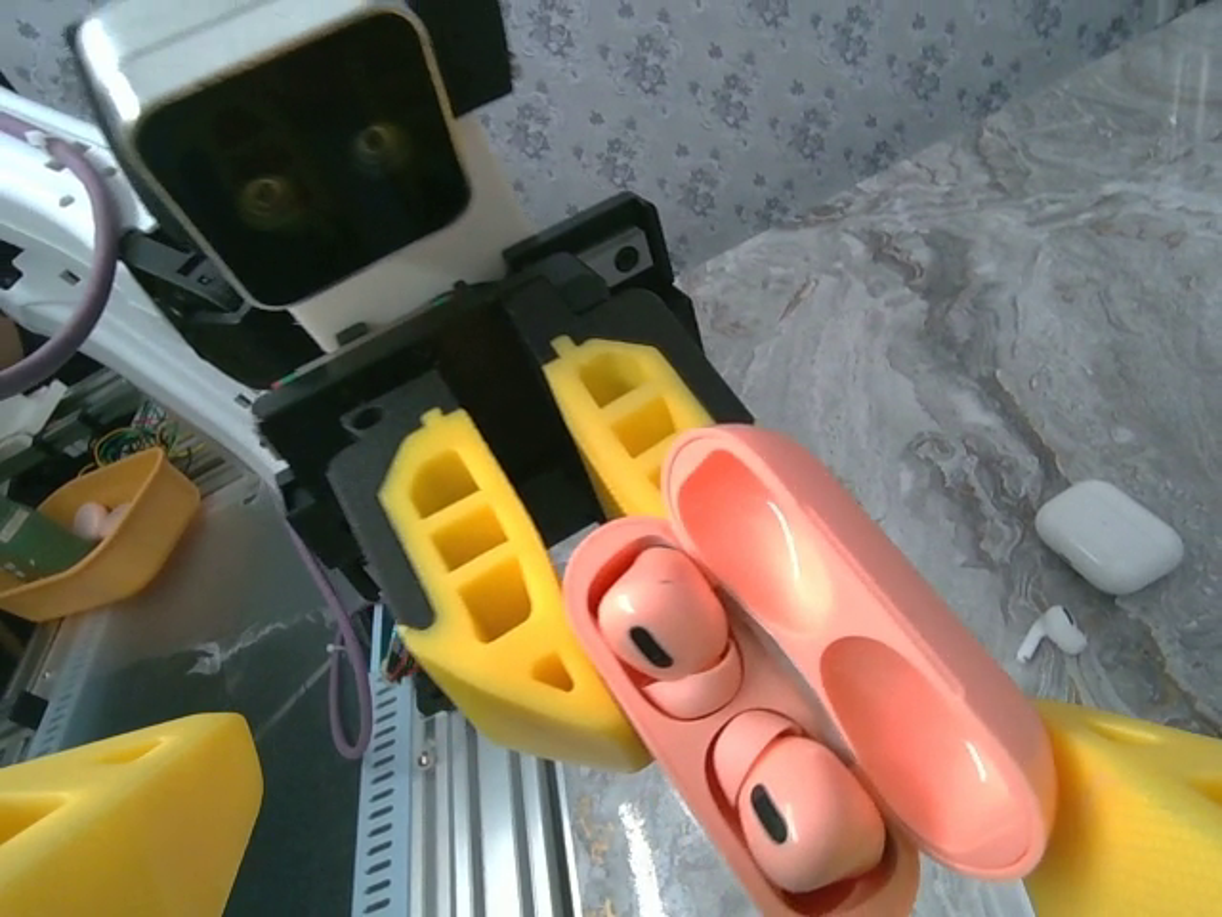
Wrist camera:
In a coordinate system for this image where y increases upward, would the seated earbud at (x=812, y=822) get a lower y value than the coral earbud at (x=663, y=621)? yes
Sliding the pink case at (x=936, y=730) straight sideways out of the frame, which way is the shorter trip, right or left? right
